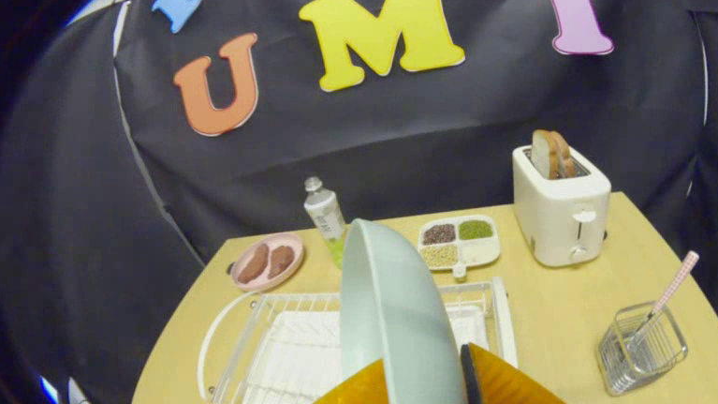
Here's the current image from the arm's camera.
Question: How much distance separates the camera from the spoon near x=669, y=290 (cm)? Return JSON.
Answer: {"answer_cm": 18.0}

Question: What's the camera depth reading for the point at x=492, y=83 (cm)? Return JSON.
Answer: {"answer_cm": 60.6}

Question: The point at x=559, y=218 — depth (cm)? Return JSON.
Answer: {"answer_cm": 38.3}

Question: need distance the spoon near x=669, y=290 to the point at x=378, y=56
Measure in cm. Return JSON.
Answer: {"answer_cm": 74.1}

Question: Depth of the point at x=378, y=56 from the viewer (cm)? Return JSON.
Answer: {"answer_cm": 63.5}

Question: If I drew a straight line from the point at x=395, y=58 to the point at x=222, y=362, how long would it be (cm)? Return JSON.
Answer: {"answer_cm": 81.4}

